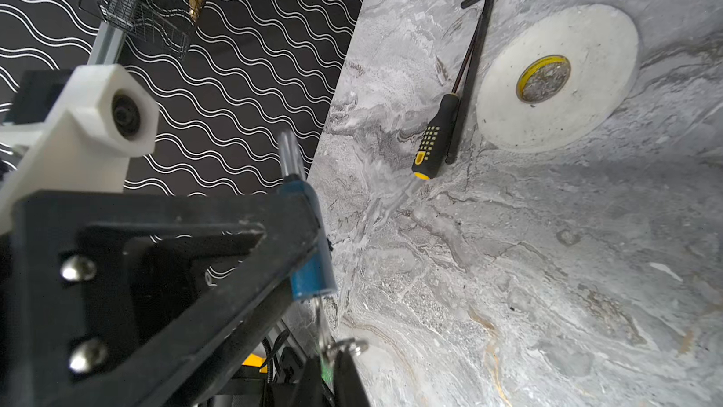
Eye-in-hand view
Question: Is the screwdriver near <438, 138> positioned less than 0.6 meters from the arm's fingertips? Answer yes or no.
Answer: Yes.

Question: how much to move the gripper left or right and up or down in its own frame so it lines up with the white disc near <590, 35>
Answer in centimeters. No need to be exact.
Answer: Right: 21 centimeters, then up: 9 centimeters.

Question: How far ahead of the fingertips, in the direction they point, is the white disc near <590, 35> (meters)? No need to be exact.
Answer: Approx. 0.20 meters.

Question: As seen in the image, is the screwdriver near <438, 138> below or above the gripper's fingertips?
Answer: Above.

